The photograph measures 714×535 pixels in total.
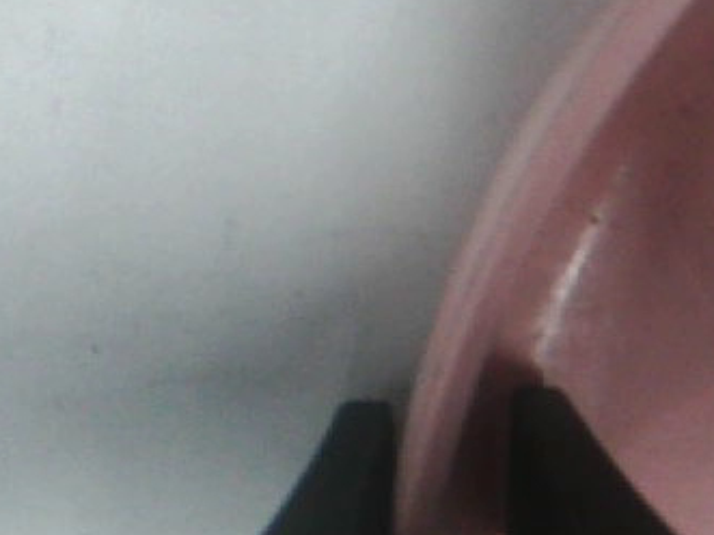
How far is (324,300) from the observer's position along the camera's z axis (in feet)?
0.367

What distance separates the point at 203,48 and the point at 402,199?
0.080ft

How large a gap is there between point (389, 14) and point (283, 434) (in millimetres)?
46

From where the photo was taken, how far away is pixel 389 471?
4.36 inches

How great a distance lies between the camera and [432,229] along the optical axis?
11.0cm

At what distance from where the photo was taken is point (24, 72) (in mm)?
100

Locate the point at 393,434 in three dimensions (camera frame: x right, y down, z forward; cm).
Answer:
(0.4, 1.8, 11.6)

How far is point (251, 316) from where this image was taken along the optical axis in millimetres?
112

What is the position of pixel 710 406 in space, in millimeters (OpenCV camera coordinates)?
(39, 15, 119)

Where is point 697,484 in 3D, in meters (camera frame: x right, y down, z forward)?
(0.039, 0.025, 0.123)

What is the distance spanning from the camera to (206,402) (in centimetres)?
11.5

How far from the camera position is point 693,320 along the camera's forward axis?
0.377 feet

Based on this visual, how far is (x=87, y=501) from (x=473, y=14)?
0.065 m

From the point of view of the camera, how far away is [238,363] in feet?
0.374

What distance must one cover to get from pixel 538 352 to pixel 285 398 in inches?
1.07

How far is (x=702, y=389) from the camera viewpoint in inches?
4.66

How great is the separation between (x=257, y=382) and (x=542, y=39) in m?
0.046
